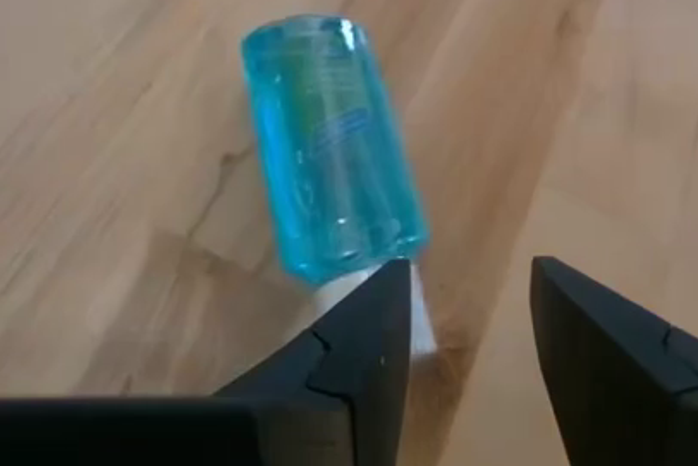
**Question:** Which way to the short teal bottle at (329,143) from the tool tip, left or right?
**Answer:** left

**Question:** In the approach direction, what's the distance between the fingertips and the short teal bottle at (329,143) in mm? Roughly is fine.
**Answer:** 29

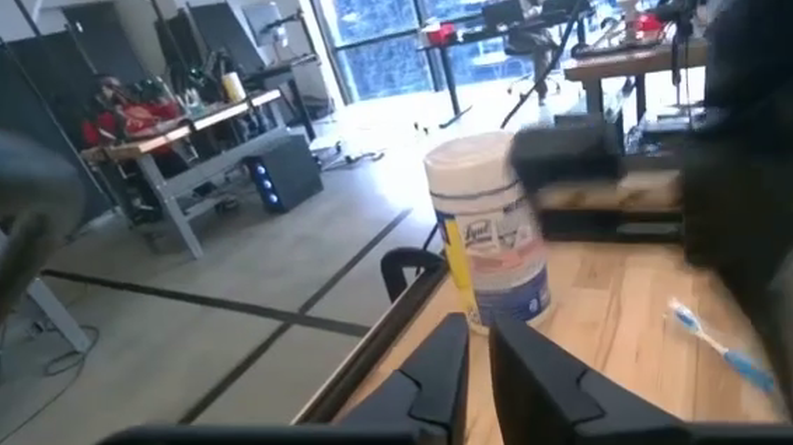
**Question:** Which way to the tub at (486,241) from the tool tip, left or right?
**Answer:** right

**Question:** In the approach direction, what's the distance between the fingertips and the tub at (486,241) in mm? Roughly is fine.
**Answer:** 326

